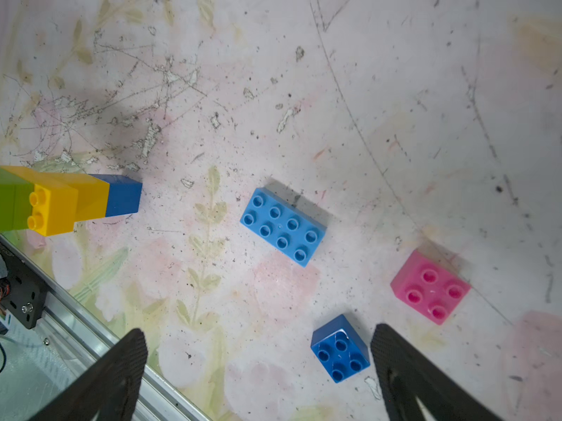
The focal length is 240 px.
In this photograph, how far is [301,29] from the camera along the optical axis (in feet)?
0.617

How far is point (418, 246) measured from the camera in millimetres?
186

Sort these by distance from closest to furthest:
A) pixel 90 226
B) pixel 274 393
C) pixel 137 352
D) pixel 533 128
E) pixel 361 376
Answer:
pixel 137 352, pixel 533 128, pixel 361 376, pixel 274 393, pixel 90 226

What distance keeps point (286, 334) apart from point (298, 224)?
10.2 cm

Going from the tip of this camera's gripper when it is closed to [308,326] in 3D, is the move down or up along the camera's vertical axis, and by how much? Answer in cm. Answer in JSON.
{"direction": "down", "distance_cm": 4.5}

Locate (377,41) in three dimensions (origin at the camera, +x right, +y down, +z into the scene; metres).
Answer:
(0.069, -0.114, 0.178)

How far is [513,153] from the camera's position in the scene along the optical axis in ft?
0.550

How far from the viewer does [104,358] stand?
0.234ft

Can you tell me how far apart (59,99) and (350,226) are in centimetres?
35.8

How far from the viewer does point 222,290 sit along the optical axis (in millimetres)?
229

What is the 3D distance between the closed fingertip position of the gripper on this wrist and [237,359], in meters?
0.166

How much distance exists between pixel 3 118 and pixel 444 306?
0.538m

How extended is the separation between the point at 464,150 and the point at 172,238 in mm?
253

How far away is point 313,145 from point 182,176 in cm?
13.1

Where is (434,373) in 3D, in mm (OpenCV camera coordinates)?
(44, 44, 74)

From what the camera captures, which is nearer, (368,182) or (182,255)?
(368,182)

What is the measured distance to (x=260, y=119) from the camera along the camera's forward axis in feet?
0.666

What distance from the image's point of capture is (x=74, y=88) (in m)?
0.250

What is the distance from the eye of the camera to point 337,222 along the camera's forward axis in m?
0.197

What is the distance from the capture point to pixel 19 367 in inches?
12.52

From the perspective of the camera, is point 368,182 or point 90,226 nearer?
point 368,182

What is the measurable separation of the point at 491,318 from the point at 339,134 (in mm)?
159

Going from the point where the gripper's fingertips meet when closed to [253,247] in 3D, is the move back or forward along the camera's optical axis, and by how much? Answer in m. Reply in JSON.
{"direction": "forward", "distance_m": 0.121}

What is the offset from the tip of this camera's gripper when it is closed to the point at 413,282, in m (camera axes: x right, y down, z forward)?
(0.098, -0.004, 0.074)

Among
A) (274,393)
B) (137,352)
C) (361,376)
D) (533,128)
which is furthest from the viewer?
(274,393)

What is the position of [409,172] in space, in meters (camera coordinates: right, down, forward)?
(0.092, -0.026, 0.182)

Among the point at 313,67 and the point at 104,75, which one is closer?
the point at 313,67
